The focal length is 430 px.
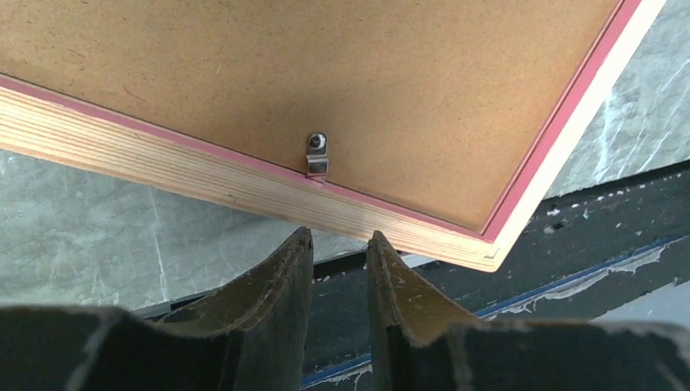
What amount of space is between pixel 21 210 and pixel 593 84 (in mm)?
223

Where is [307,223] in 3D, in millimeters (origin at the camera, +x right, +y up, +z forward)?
(-13, -10, 157)

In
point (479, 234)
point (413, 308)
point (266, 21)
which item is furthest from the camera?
point (479, 234)

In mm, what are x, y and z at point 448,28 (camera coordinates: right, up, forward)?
(38, 61, 154)

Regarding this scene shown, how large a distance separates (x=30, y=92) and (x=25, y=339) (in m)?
0.098

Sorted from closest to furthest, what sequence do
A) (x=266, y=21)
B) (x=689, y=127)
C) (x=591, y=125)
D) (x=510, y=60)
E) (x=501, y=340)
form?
1. (x=501, y=340)
2. (x=266, y=21)
3. (x=510, y=60)
4. (x=591, y=125)
5. (x=689, y=127)

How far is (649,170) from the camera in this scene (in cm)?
28.5

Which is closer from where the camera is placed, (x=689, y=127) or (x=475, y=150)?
(x=475, y=150)

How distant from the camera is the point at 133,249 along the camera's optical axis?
0.155m

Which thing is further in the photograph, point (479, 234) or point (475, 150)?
point (479, 234)

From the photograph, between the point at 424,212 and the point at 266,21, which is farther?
the point at 424,212

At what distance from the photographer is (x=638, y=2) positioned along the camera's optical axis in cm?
17.7

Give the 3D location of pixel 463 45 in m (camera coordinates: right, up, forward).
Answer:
(0.045, 0.057, 0.160)

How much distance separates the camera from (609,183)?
0.881 feet

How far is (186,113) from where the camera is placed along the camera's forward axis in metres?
0.132

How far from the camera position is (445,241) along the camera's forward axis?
7.49 inches

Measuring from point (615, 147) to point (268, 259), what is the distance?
9.10 inches

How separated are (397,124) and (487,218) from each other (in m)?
0.078

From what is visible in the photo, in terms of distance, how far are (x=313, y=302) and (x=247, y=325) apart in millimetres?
135

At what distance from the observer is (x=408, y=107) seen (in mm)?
162

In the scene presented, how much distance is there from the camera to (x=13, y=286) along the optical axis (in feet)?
0.472

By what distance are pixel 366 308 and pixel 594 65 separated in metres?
0.156

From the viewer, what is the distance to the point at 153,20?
0.383ft
